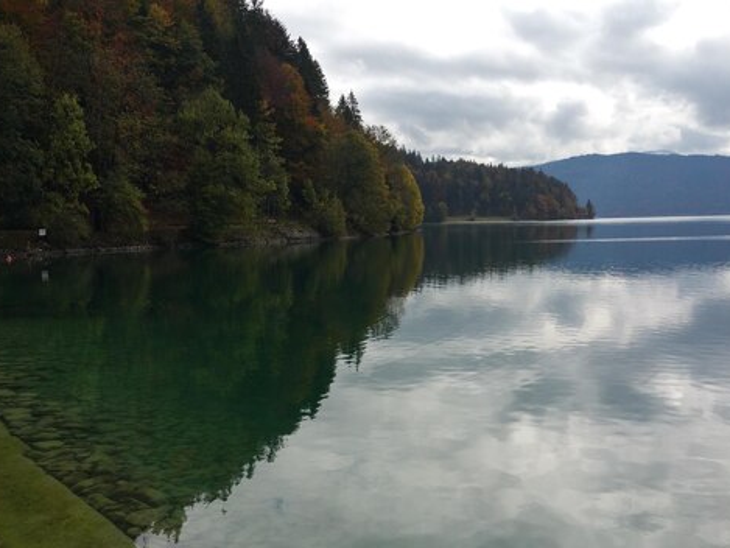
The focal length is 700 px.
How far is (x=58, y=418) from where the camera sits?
73.7 feet

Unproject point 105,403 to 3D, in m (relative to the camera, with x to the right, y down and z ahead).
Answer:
(-8.98, 4.50, 24.49)

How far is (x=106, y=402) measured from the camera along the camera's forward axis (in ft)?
81.1

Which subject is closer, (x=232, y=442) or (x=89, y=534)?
(x=89, y=534)

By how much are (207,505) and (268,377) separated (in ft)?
42.7

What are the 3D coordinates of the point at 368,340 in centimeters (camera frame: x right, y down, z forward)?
(18, 358, 3780)

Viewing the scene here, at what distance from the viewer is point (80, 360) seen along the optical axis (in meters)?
31.4

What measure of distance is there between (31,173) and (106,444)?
7014 cm

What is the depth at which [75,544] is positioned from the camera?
1372 centimetres

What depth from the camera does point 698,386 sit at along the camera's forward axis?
90.8 feet

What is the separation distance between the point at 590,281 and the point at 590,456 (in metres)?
51.0

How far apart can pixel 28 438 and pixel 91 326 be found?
2111 cm

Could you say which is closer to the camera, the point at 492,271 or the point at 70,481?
the point at 70,481

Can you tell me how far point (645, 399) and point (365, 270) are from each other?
52.3 metres

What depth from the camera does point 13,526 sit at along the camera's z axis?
1432cm

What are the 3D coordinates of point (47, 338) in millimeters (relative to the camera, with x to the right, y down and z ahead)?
(-16216, 3305, 36316)

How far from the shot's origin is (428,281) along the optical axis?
68.4 m

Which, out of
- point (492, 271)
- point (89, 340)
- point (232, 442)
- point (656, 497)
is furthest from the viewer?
point (492, 271)

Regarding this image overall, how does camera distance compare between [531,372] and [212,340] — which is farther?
[212,340]

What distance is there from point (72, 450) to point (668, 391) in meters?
21.4

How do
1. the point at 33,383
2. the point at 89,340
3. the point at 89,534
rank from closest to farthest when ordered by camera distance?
the point at 89,534 < the point at 33,383 < the point at 89,340

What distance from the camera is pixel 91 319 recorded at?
4245cm

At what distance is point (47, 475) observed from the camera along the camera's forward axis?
17236 mm
